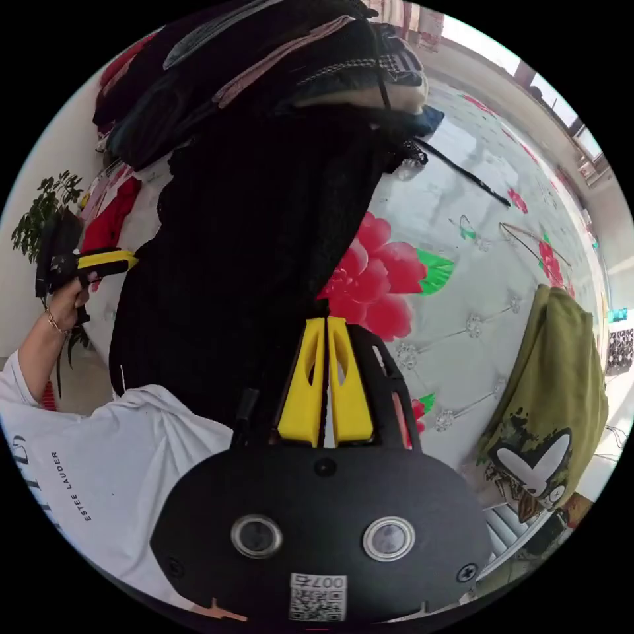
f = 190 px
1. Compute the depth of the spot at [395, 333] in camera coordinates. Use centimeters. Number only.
21
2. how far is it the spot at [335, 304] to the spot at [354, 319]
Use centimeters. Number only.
3
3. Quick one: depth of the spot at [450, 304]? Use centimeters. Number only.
21
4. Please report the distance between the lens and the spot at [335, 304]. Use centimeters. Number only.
22
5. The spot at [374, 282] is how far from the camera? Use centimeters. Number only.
22
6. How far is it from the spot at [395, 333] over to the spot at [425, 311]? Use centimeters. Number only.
5
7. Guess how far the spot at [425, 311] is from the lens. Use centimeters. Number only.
21
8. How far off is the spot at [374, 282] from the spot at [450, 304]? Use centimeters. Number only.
11
